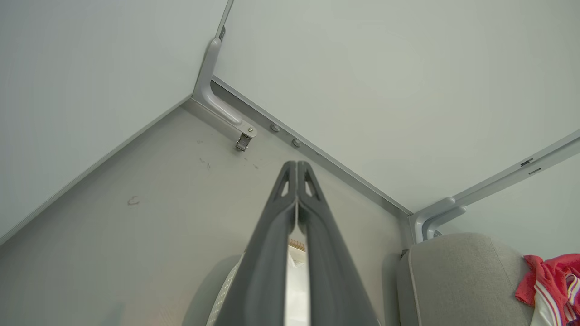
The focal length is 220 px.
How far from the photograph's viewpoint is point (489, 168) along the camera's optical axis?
689 mm

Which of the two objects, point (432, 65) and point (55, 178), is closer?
point (55, 178)

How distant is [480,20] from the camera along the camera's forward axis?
0.463m

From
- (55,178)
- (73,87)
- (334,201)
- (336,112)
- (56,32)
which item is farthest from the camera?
(334,201)

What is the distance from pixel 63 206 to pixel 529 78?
1051 mm

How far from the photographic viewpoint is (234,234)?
525 millimetres

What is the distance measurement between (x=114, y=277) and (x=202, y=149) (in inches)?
13.59

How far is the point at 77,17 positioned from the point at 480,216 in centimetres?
118.4

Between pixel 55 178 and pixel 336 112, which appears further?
pixel 336 112

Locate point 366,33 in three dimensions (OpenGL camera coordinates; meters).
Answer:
(0.189, 0.301, -0.536)

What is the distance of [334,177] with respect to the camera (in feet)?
2.859

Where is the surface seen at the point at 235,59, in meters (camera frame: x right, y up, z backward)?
(-0.161, 0.284, -0.652)

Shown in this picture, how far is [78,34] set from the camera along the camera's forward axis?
210 millimetres

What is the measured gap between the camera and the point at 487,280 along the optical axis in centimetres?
46.1

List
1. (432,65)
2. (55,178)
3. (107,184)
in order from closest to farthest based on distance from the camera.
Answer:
(55,178)
(107,184)
(432,65)

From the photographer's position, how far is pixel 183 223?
0.478 meters

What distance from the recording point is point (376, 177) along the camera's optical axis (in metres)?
0.814

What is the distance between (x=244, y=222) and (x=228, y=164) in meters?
0.174

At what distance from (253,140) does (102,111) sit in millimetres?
458

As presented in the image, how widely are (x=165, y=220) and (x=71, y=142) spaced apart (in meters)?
0.232

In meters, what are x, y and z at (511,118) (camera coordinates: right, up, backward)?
(0.609, 0.102, -0.579)

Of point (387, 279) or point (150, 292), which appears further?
point (387, 279)

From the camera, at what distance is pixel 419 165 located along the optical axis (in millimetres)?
740
